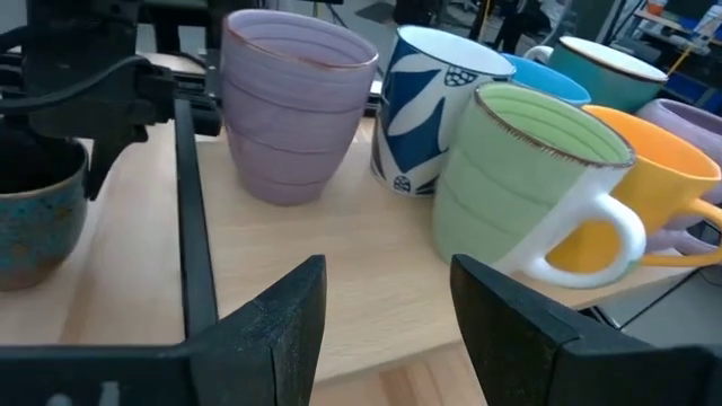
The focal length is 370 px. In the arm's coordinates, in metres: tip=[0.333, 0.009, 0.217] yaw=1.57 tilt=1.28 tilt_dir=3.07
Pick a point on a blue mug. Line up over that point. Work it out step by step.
Blue mug: at (535, 77)
Going straight down, the gripper lands at: (334, 405)
Error right in the image ≈ 0.150 m
Error up in the image ≈ 0.253 m
Image right, in the arm's axes = (cos(yaw), sin(yaw)) = (cos(1.57), sin(1.57)) = (0.001, 1.000)
Image up, in the arm's axes = (-sin(yaw), cos(yaw)) = (-1.000, 0.001)
Move = error right × image right + error up × image up = 0.150 × (0.001, 1.000) + 0.253 × (-1.000, 0.001) = (-0.253, 0.150) m
Target = tip + move = (0.333, 0.009) + (-0.253, 0.150) = (0.080, 0.159) m
Length of the move = √((-0.253)² + 0.150²) = 0.294 m
Lined up already (within 0.02 m)? 0.294 ≥ 0.02, so no
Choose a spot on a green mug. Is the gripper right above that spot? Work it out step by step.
Green mug: at (623, 80)
Going straight down, the gripper lands at: (334, 405)
Error right in the image ≈ 0.203 m
Error up in the image ≈ 0.219 m
Image right, in the arm's axes = (cos(yaw), sin(yaw)) = (cos(1.57), sin(1.57)) = (0.001, 1.000)
Image up, in the arm's axes = (-sin(yaw), cos(yaw)) = (-1.000, 0.001)
Move = error right × image right + error up × image up = 0.203 × (0.001, 1.000) + 0.219 × (-1.000, 0.001) = (-0.219, 0.203) m
Target = tip + move = (0.333, 0.009) + (-0.219, 0.203) = (0.114, 0.212) m
Length of the move = √((-0.219)² + 0.203²) = 0.299 m
Lined up (within 0.02 m)? 0.299 ≥ 0.02, so no
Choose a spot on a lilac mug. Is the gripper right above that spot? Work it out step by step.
Lilac mug: at (297, 61)
Going straight down, the gripper lands at: (334, 405)
Error right in the image ≈ -0.047 m
Error up in the image ≈ 0.125 m
Image right, in the arm's axes = (cos(yaw), sin(yaw)) = (cos(1.57), sin(1.57)) = (0.001, 1.000)
Image up, in the arm's axes = (-sin(yaw), cos(yaw)) = (-1.000, 0.001)
Move = error right × image right + error up × image up = -0.047 × (0.001, 1.000) + 0.125 × (-1.000, 0.001) = (-0.125, -0.047) m
Target = tip + move = (0.333, 0.009) + (-0.125, -0.047) = (0.208, -0.038) m
Length of the move = √((-0.125)² + (-0.047)²) = 0.134 m
Lined up (within 0.02 m)? 0.134 ≥ 0.02, so no
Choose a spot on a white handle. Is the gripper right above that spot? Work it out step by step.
White handle: at (607, 210)
Going straight down, the gripper lands at: (334, 405)
Error right in the image ≈ 0.118 m
Error up in the image ≈ 0.066 m
Image right, in the arm's axes = (cos(yaw), sin(yaw)) = (cos(1.57), sin(1.57)) = (0.001, 1.000)
Image up, in the arm's axes = (-sin(yaw), cos(yaw)) = (-1.000, 0.001)
Move = error right × image right + error up × image up = 0.118 × (0.001, 1.000) + 0.066 × (-1.000, 0.001) = (-0.066, 0.118) m
Target = tip + move = (0.333, 0.009) + (-0.066, 0.118) = (0.267, 0.127) m
Length of the move = √((-0.066)² + 0.118²) = 0.135 m
Lined up (within 0.02 m)? 0.135 ≥ 0.02, so no
